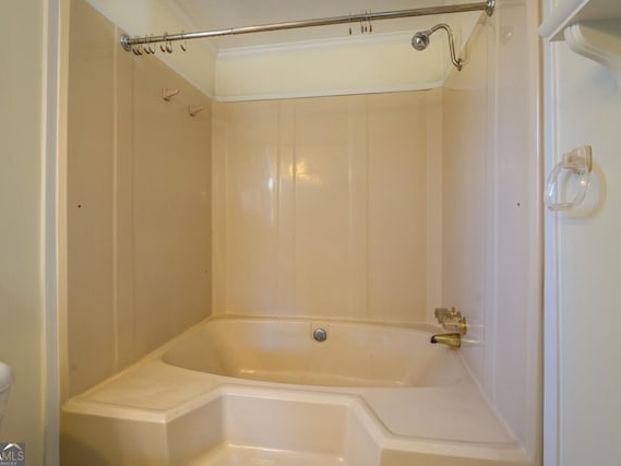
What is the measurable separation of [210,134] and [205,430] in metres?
1.60

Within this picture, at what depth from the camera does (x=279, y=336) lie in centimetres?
179

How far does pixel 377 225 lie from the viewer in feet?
5.80

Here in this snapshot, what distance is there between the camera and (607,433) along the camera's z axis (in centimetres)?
51

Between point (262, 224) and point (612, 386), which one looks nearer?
point (612, 386)

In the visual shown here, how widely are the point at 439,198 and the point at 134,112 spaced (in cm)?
159

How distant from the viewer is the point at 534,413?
27.1 inches

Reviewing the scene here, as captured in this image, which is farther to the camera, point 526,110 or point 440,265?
point 440,265

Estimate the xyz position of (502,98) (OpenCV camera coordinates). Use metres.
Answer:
(0.56, -0.39, 0.86)

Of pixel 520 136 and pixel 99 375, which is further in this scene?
pixel 99 375

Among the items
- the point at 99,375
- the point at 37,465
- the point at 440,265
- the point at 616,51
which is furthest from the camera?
the point at 440,265

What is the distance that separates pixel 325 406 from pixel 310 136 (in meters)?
1.44

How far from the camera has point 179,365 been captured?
54.2 inches

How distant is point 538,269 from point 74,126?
1.37m

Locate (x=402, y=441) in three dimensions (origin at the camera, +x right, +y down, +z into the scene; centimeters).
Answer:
(24, 55, 78)

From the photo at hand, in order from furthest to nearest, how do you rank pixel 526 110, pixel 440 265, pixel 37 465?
pixel 440 265, pixel 37 465, pixel 526 110

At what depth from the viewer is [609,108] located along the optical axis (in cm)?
51

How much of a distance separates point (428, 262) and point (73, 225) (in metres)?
1.68

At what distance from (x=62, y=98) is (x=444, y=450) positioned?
1.47 metres

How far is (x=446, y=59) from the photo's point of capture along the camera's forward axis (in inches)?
64.1

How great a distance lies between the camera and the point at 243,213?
6.20 feet

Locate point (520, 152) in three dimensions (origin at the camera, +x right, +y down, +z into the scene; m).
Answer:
(0.54, -0.21, 0.76)

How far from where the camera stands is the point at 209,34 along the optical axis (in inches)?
45.4
